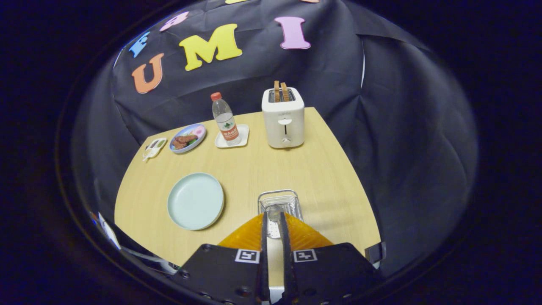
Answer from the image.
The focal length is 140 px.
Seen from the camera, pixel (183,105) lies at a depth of 0.65 meters.
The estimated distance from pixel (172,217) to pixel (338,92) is 1.00 meters.
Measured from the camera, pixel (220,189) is 0.34 meters away.
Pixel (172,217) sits 0.27 meters from the camera.
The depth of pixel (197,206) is 0.32 meters.
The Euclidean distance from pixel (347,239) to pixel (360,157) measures 0.70 meters.
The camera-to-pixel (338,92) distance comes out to 0.66 meters.
